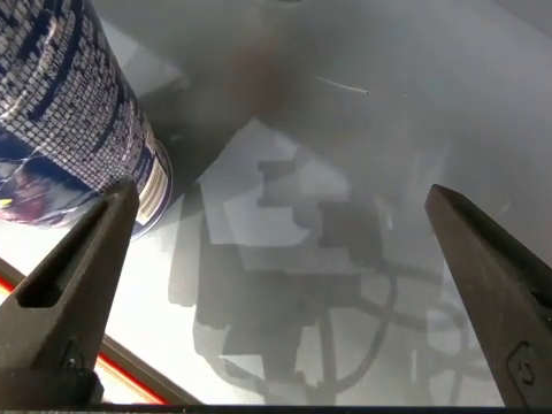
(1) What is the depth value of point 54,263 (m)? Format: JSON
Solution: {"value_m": 0.085}
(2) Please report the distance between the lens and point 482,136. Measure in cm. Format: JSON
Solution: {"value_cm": 24.7}
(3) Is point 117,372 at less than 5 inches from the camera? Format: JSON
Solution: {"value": false}
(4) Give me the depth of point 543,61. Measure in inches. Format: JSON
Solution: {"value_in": 10.4}
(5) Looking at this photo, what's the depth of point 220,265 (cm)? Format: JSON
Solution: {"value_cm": 19.7}
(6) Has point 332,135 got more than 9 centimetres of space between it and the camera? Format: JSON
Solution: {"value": true}
